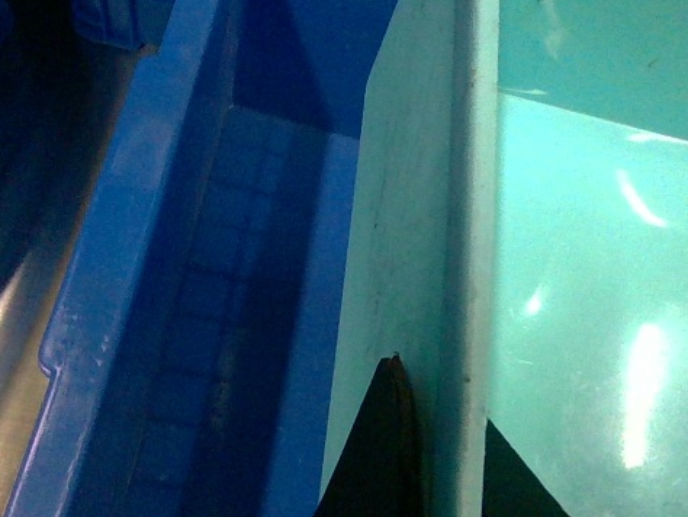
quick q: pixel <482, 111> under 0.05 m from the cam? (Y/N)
N.

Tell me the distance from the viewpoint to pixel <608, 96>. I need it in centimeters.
Around 19.5 cm.

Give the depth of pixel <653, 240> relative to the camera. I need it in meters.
Around 0.202 m.

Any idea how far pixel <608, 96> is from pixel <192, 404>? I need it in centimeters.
Around 27.9 cm.

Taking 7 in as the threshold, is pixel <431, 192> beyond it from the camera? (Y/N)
N.

